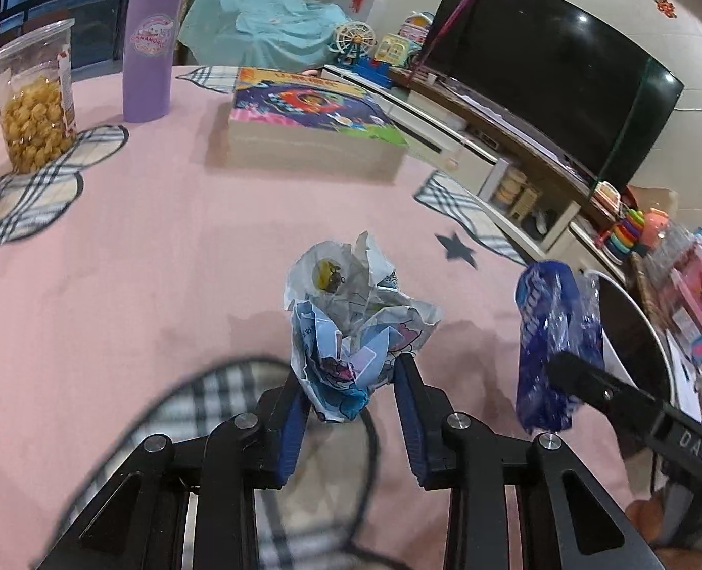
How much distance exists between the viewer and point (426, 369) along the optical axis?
0.176 m

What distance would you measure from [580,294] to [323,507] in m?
0.171

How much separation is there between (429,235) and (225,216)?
0.169 metres

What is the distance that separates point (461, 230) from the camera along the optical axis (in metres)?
0.290

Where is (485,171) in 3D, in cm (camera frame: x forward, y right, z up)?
(119.8, 58.3, 49.2)

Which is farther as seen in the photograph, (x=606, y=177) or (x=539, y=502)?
(x=606, y=177)

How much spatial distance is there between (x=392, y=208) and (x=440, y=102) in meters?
1.279

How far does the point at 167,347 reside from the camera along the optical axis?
135mm

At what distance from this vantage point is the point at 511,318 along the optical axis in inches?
9.05

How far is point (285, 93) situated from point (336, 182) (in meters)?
0.127

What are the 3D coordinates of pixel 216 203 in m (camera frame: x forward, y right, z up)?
(0.212, -0.100, 0.060)

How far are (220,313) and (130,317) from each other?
0.052 metres

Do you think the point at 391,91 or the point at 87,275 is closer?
the point at 87,275

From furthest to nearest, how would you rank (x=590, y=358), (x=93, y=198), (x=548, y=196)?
1. (x=548, y=196)
2. (x=93, y=198)
3. (x=590, y=358)

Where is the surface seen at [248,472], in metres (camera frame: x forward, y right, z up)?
(0.063, -0.025, -0.046)

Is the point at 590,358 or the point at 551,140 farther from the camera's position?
the point at 551,140

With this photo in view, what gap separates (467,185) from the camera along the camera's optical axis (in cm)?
128.6

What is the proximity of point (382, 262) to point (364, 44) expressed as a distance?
6.273ft

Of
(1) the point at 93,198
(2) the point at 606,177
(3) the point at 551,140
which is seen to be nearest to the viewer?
(1) the point at 93,198

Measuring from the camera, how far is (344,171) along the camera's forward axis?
11.18 inches

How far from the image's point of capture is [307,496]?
0.113m

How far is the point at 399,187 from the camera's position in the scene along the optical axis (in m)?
0.303

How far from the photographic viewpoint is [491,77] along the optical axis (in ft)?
3.687
